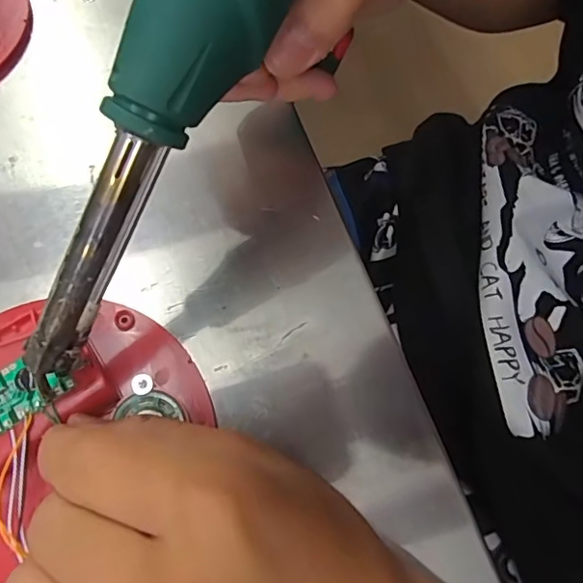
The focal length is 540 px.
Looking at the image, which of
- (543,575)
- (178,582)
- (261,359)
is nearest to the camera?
(178,582)

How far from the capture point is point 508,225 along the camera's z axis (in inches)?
12.20

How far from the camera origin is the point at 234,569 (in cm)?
13.2

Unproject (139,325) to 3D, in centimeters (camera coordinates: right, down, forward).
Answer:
(-6.6, 1.4, 22.6)

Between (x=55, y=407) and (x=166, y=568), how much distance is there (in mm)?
89

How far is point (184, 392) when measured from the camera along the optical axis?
0.221 meters

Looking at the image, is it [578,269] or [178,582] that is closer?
[178,582]

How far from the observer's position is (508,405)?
0.941 feet

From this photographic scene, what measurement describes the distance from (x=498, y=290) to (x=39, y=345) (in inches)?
9.20

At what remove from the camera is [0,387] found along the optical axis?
0.638 ft

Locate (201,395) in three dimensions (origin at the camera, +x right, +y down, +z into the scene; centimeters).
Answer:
(-3.8, 4.2, 22.1)

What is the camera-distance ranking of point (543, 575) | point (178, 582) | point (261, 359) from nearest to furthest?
point (178, 582)
point (543, 575)
point (261, 359)

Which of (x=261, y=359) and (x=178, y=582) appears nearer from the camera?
(x=178, y=582)

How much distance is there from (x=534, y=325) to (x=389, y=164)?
0.518 feet

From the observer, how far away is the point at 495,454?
0.323m

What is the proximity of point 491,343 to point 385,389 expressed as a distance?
0.812ft

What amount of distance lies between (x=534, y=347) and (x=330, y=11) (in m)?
0.215

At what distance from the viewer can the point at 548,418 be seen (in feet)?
0.936

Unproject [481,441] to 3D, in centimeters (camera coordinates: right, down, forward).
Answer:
(10.7, 8.4, 32.6)

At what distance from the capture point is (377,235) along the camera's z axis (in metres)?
0.374

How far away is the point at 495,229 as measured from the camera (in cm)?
31.2

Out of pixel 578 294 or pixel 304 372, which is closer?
pixel 578 294

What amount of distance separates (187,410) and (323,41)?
0.148 m
